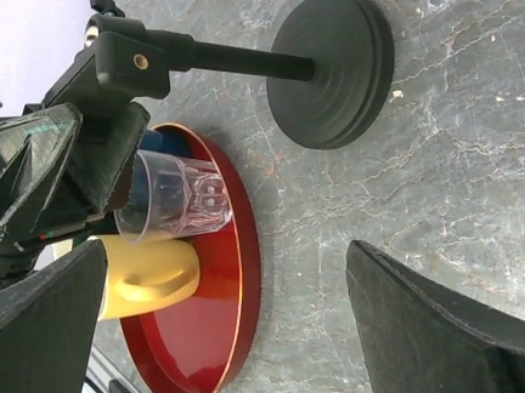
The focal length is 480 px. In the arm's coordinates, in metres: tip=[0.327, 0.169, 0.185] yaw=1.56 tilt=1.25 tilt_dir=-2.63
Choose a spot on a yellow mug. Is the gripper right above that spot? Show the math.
Yellow mug: pixel (152, 274)
Where the gripper would land: (502, 240)
Gap right in the picture ≈ -0.289 m
Gap up in the picture ≈ -0.033 m
Picture right, in the arm's axes = (cos(yaw), sin(yaw)) = (cos(1.56), sin(1.56)) = (0.011, 1.000)
Picture up, in the arm's axes = (-sin(yaw), cos(yaw)) = (-1.000, 0.011)
Move = gap right × picture right + gap up × picture up = -0.289 × (0.011, 1.000) + (-0.033) × (-1.000, 0.011) = (0.030, -0.289) m
New position = tip + move = (0.327, 0.169) + (0.030, -0.289) = (0.357, -0.120) m
Length of the move = √(0.030² + (-0.289)²) = 0.291 m
Lined up (within 0.02 m)? 0.291 ≥ 0.02, so no
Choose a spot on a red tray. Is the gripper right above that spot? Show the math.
Red tray: pixel (190, 347)
Where the gripper would land: (502, 240)
Gap right in the picture ≈ -0.335 m
Gap up in the picture ≈ -0.117 m
Picture right, in the arm's axes = (cos(yaw), sin(yaw)) = (cos(1.56), sin(1.56)) = (0.011, 1.000)
Picture up, in the arm's axes = (-sin(yaw), cos(yaw)) = (-1.000, 0.011)
Move = gap right × picture right + gap up × picture up = -0.335 × (0.011, 1.000) + (-0.117) × (-1.000, 0.011) = (0.113, -0.336) m
New position = tip + move = (0.327, 0.169) + (0.113, -0.336) = (0.440, -0.167) m
Length of the move = √(0.113² + (-0.336)²) = 0.354 m
Lined up (within 0.02 m)? 0.354 ≥ 0.02, so no
